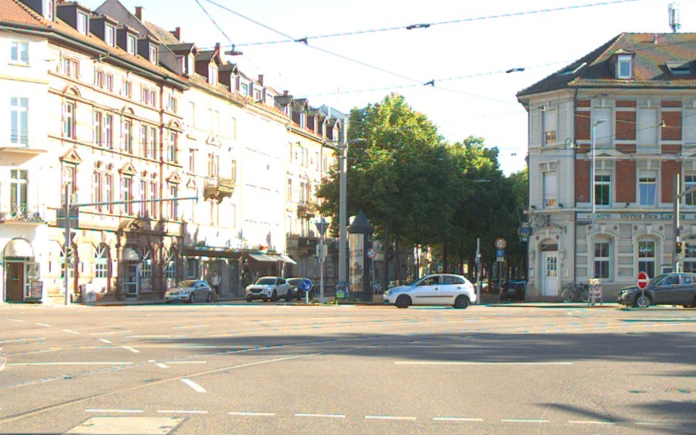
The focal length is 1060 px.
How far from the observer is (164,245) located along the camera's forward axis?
7339cm

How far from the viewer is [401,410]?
36.3 ft

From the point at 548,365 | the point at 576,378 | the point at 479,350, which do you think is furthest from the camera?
the point at 479,350

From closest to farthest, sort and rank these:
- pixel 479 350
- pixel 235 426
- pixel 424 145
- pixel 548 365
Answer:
pixel 235 426 < pixel 548 365 < pixel 479 350 < pixel 424 145

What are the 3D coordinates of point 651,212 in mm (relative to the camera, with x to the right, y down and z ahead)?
(16555, -245, 57754)

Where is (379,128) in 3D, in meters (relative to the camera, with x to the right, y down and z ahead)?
(2.03, -5.44, 68.53)

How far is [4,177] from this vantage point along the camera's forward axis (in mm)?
57568

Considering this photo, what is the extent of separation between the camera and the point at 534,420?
10645 mm

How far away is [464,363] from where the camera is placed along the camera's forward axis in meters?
16.7

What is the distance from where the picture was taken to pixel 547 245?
59364 millimetres

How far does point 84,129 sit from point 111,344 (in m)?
45.0

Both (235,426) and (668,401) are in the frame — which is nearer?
(235,426)

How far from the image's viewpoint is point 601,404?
474 inches

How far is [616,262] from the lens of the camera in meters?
57.8

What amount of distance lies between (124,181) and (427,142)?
1987 cm

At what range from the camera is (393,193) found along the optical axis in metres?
70.7

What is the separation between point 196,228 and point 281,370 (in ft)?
210

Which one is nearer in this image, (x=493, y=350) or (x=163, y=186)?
(x=493, y=350)

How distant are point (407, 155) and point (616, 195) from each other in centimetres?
1662

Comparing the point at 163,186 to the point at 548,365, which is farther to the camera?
the point at 163,186

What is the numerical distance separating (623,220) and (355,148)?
1957 cm

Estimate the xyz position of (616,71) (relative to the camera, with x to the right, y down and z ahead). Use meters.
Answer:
(14.74, -7.64, 58.54)

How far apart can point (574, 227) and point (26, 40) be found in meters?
31.6
